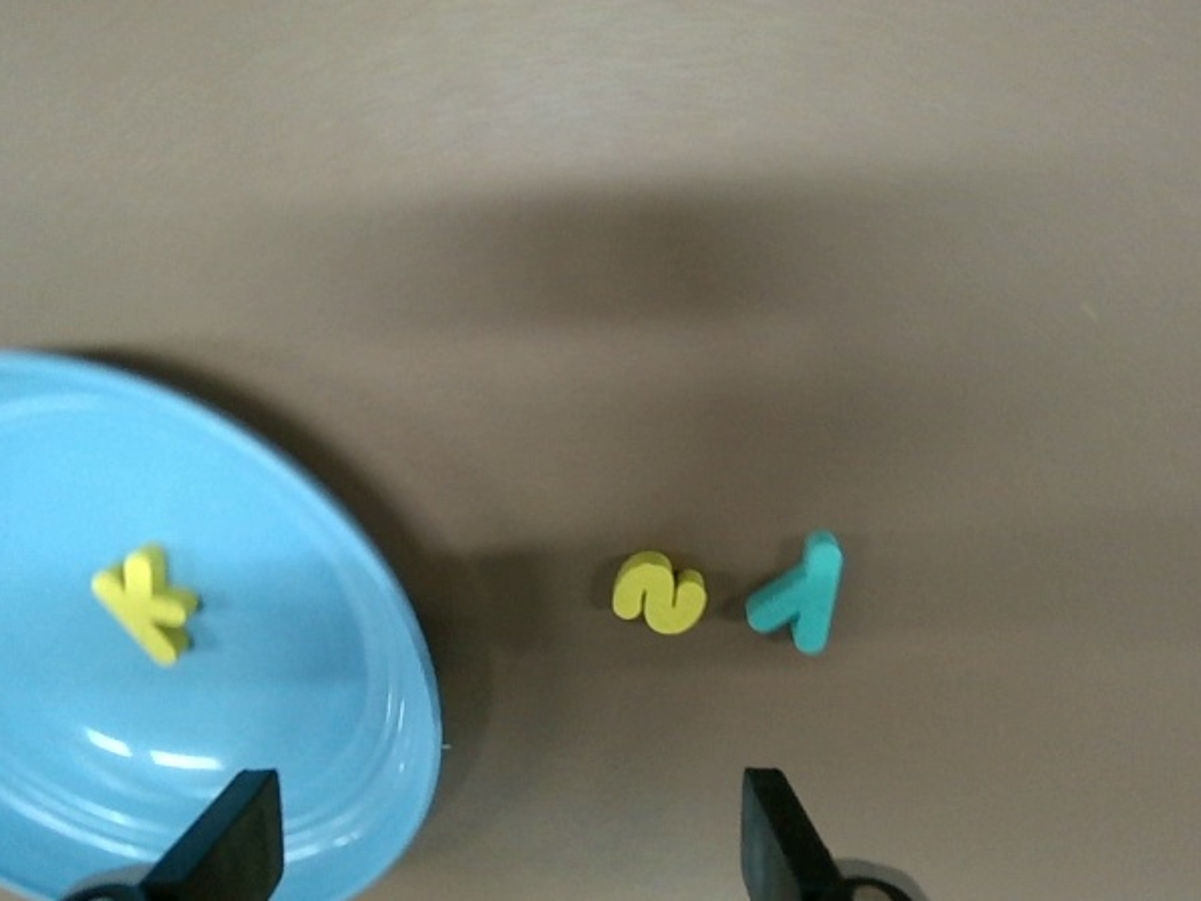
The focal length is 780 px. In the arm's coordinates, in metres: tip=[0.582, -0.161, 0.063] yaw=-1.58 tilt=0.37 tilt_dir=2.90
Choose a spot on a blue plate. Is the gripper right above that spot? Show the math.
Blue plate: pixel (67, 755)
Where the gripper would land: (547, 601)
Error right in the image: about -0.161 m
Error up in the image: about -0.059 m
Image right, in the arm's axes = (cos(yaw), sin(yaw)) = (cos(-1.58), sin(-1.58)) = (-0.009, -1.000)
Image up, in the arm's axes = (-sin(yaw), cos(yaw)) = (1.000, -0.009)
Move = error right * image right + error up * image up = -0.161 * (-0.009, -1.000) + (-0.059) * (1.000, -0.009) = (-0.058, 0.162) m
New position = tip + move = (0.582, -0.161) + (-0.058, 0.162) = (0.524, 0.001) m
Distance to move = sqrt((-0.058)^2 + 0.162^2) = 0.172 m
Lined up (within 0.02 m)? 0.172 >= 0.02, so no
